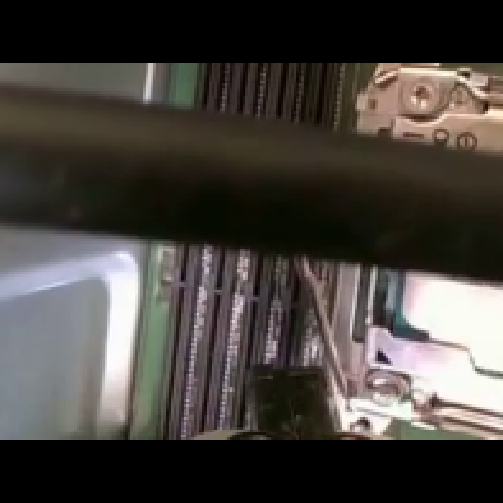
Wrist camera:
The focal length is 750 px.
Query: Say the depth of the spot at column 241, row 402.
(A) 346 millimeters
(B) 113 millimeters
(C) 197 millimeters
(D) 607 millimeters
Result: C
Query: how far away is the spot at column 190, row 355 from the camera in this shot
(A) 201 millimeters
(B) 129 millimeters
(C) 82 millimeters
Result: A
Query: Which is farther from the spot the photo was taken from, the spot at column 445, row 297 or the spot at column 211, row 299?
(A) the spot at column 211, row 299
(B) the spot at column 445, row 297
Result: A
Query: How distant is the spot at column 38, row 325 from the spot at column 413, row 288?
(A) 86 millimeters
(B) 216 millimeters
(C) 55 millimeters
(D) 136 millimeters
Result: A
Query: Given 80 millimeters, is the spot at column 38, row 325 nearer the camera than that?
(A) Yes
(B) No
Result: B
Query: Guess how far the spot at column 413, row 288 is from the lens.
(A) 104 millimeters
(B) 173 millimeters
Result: B
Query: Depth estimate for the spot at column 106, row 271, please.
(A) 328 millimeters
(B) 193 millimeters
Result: B
